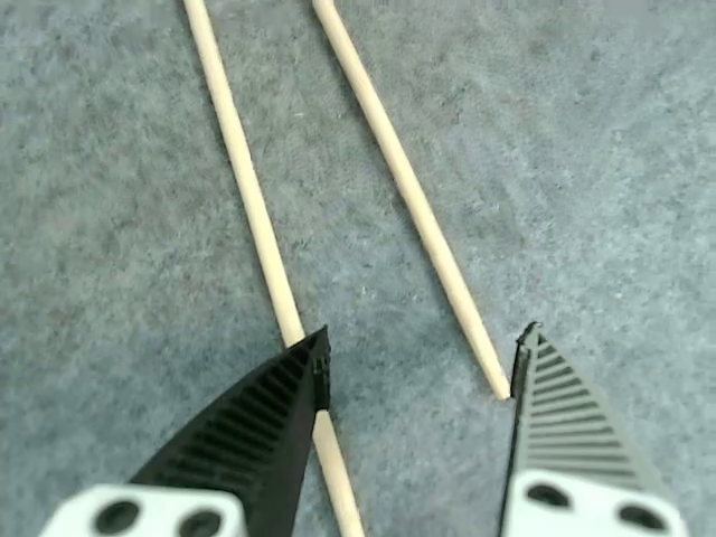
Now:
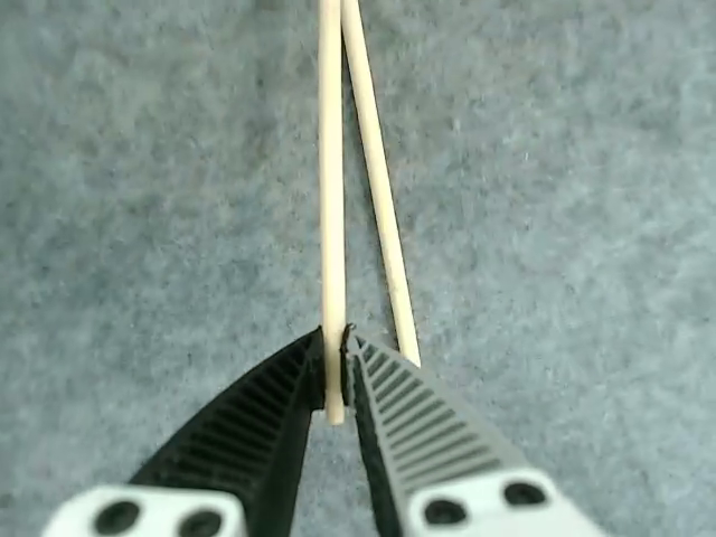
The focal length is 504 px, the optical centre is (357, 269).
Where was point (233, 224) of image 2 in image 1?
[46, 430]
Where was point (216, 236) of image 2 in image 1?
[29, 447]
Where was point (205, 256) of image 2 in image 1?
[18, 473]
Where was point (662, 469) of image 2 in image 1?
out of view
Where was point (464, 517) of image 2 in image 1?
on the gripper
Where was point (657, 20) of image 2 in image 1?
[467, 132]
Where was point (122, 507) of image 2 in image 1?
on the gripper
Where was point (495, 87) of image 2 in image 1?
[315, 228]
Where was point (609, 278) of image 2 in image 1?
[488, 403]
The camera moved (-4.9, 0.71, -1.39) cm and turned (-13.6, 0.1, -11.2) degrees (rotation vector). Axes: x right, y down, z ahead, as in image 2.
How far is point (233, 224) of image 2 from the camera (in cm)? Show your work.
Match in image 1: (46, 430)
Lens distortion: small
Without the rotation = (46, 430) rotated by (13.6, -0.1, 11.2) degrees = (42, 246)
Shift in x = 42 − 233 = -191 px
Pixels from centre = 42 − 357 = -315 px
Depth = (focal length × move right − pixels from centre × move ahead) ÷ shift = (504 × (-4.9) − (-315) × (-1.39)) ÷ (-191) = (-2469.6 − 437.85) ÷ (-191) = -2907.45 ÷ (-191) = 15.2 cm
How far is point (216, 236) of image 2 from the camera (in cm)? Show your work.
Match in image 1: (29, 447)
Lens distortion: small
Without the rotation = (29, 447) rotated by (13.6, -0.1, 11.2) degrees = (24, 258)
Shift in x = 24 − 216 = -192 px
Pixels from centre = 24 − 357 = -333 px
Depth = (focal length × move right − pixels from centre × move ahead) ÷ shift = (504 × (-4.9) − (-333) × (-1.39)) ÷ (-192) = (-2469.6 − 462.87) ÷ (-192) = -2932.47 ÷ (-192) = 15.3 cm
